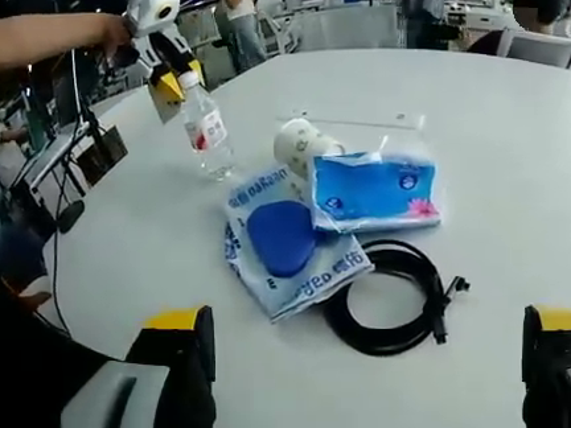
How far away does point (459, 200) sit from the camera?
307 millimetres

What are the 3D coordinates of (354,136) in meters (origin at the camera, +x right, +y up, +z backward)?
(0.121, 0.138, -0.473)

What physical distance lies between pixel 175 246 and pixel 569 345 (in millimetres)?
437

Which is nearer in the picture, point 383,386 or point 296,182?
point 383,386

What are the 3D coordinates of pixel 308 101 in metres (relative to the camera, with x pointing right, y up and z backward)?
(0.049, 0.275, -0.643)

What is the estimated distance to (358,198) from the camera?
11.70 inches

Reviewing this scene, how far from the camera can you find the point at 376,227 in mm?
291

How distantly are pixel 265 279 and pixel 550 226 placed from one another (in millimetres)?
350

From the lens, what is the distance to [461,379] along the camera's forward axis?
0.173 m

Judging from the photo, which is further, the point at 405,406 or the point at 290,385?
the point at 290,385

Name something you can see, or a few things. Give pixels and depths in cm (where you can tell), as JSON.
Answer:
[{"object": "coiled black cable", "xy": [391, 292]}, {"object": "paper cup", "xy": [299, 144], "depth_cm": 37.7}, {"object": "blue-and-white packet", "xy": [321, 276], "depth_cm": 26.4}, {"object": "blue tissue pack", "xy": [372, 190], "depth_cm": 29.6}]

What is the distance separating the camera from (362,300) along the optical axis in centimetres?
26.1

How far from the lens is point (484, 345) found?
0.184 meters

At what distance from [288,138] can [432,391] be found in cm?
35.7

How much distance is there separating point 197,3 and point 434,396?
6.700m

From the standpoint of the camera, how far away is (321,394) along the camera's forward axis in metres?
0.210

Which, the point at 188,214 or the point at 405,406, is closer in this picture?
the point at 405,406

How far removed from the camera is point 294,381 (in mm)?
225
